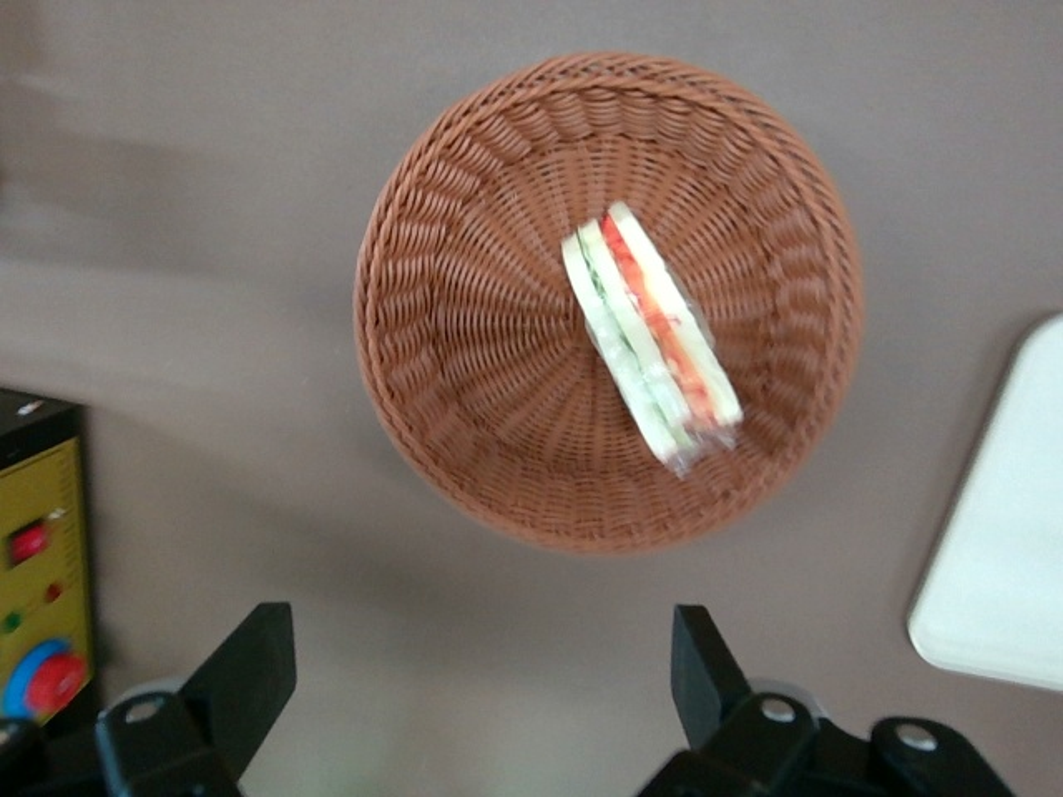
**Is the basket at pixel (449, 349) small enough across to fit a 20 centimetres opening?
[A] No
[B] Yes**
[A]

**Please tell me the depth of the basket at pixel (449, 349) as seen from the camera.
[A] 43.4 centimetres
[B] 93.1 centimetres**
[A]

